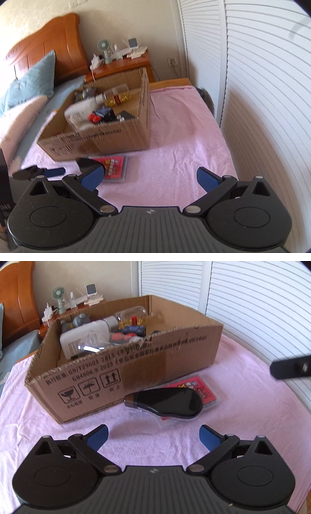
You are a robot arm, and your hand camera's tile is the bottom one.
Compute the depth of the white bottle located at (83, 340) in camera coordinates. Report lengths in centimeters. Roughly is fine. 20 cm.
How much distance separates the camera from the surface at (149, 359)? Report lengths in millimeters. Roughly 154 mm from the viewpoint.
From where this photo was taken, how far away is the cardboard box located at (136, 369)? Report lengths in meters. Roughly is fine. I'd say 0.16 m.
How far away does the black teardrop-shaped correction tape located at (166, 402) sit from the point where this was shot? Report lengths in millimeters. Somewhere near 153 mm.
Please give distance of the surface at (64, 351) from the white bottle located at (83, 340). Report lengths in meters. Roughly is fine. Estimated: 0.04 m.
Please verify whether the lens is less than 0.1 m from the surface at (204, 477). yes
